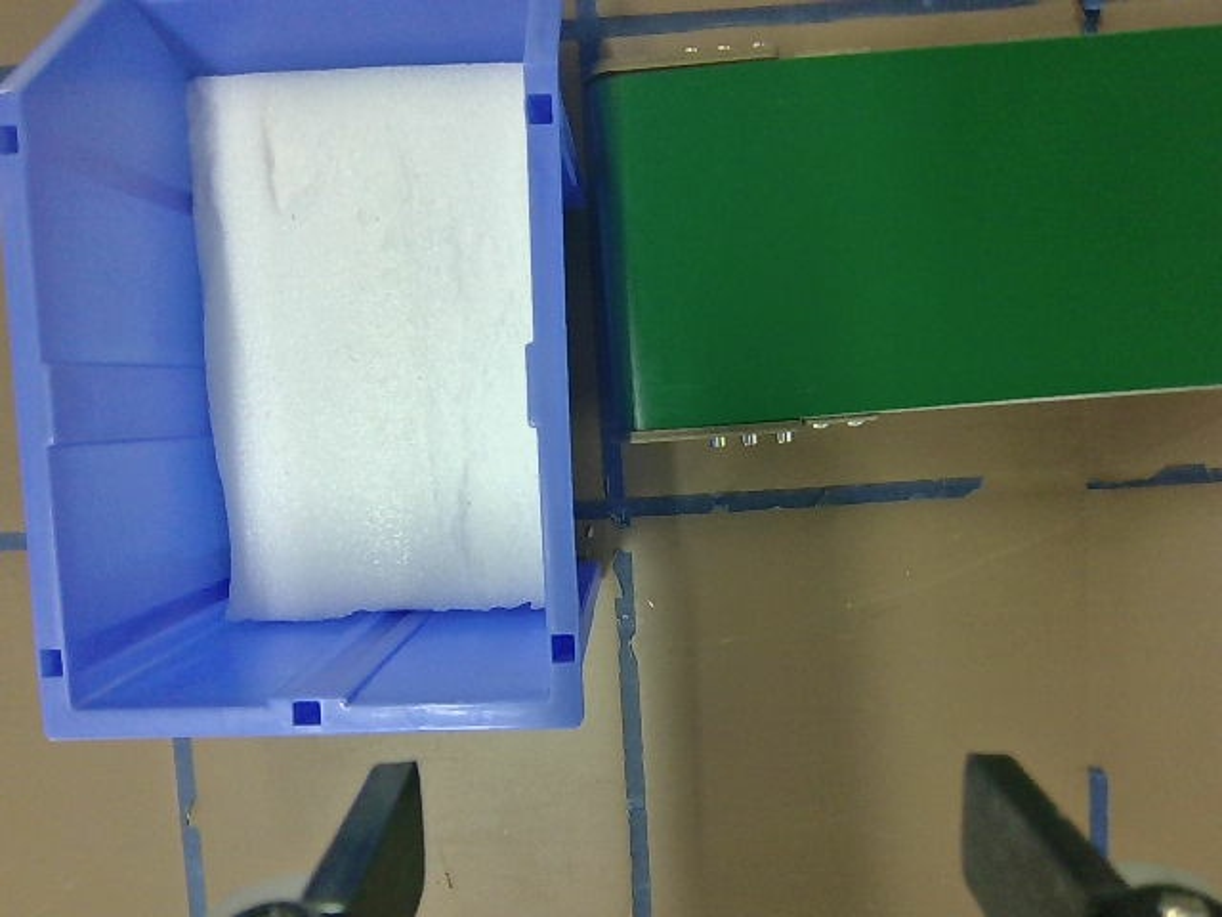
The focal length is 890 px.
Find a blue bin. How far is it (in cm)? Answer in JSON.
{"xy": [142, 658], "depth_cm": 38.7}
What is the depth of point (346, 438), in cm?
44.1
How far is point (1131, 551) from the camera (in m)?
0.458
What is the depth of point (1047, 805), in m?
0.131
